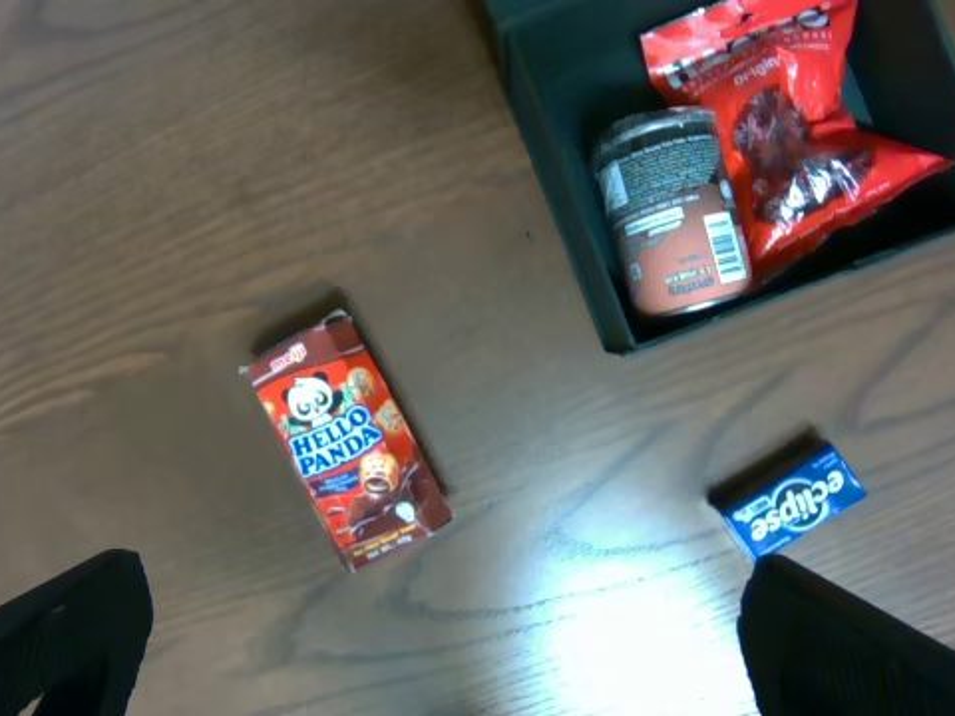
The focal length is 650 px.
To grasp the blue Eclipse gum pack, the gripper must open about 3.5 cm.
Measured along its longest side, the blue Eclipse gum pack is about 7.7 cm.
Physically, the Hello Panda box is about 14.2 cm in length.
The object referred to as the can at x=657, y=156 is roughly 10.5 cm long.
